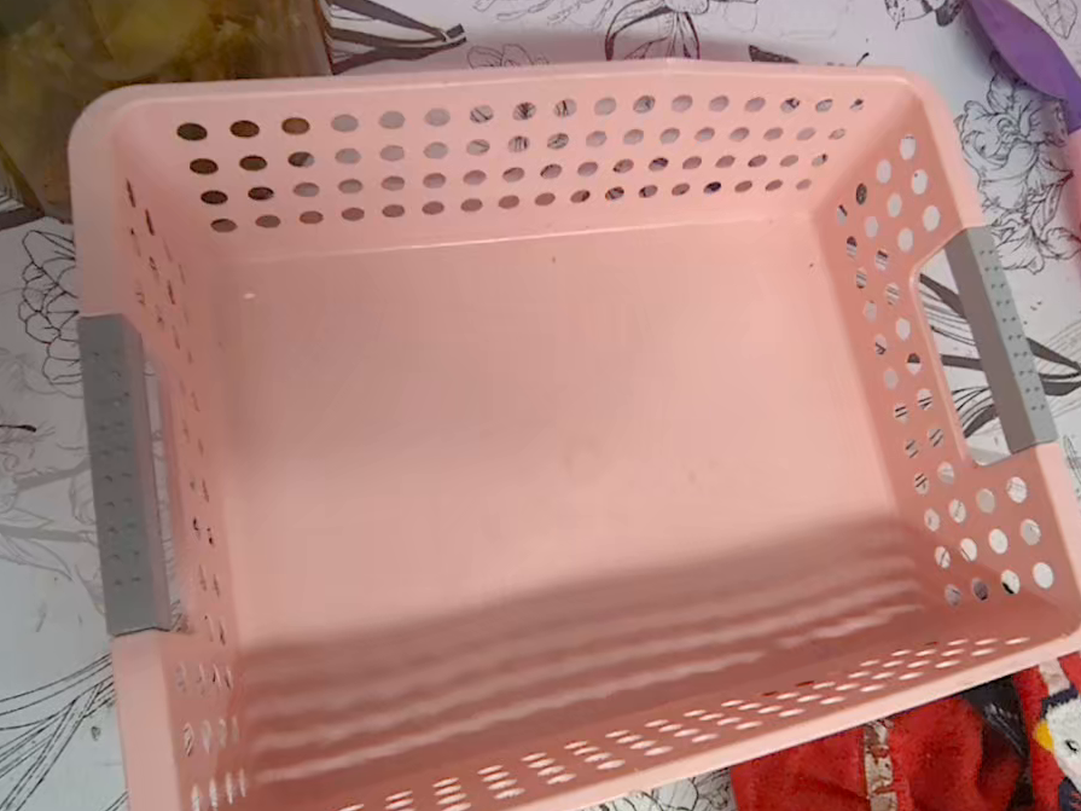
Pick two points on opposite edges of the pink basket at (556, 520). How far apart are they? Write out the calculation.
Actual size ≈ 29.2 cm
Edges: (97, 508), (1041, 397)
Apparent size = √((1041 - 97)² + (508 - 397)²) = 951 px
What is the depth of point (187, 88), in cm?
23.6
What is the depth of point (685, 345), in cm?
34.4
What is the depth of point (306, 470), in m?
0.29
